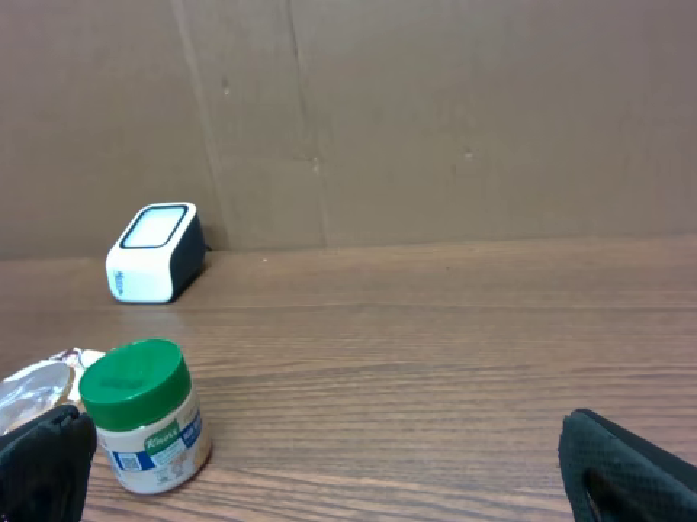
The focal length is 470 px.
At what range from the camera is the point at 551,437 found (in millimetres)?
320

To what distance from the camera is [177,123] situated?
633mm

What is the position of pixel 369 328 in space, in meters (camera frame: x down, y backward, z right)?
(0.066, -0.465, 0.020)

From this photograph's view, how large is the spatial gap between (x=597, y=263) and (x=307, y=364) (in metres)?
0.345

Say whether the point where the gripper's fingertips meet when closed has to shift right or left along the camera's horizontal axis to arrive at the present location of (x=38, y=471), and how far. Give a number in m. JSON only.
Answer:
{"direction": "left", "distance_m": 0.049}

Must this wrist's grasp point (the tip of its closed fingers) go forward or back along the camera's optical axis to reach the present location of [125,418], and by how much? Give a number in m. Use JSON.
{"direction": "forward", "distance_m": 0.185}

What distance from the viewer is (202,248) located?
640 mm

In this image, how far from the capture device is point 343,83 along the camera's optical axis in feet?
1.866

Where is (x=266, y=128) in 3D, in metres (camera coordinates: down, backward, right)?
(-0.174, -0.612, -0.107)

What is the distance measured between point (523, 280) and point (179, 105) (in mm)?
487

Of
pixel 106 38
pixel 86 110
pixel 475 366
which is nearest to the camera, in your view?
pixel 475 366

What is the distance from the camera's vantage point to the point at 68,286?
25.70 inches

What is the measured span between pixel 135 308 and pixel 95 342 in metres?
0.073

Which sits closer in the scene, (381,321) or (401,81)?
(381,321)

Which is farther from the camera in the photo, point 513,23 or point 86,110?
point 86,110

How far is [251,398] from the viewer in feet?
1.286

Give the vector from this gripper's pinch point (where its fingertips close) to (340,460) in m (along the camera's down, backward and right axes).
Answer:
(0.103, -0.228, -0.003)

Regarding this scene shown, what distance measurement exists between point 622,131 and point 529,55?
0.447 ft

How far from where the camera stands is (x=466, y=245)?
0.612 metres

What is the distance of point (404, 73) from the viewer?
0.551 metres

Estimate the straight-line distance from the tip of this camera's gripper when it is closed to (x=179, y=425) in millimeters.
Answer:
241

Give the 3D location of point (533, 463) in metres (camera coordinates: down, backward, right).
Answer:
(0.129, -0.302, 0.118)

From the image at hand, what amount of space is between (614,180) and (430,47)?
26.7 centimetres

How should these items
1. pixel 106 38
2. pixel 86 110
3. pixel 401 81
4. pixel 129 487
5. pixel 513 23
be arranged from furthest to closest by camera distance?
pixel 86 110, pixel 106 38, pixel 401 81, pixel 513 23, pixel 129 487

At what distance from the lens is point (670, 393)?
1.127 ft

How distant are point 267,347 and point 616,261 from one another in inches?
15.44
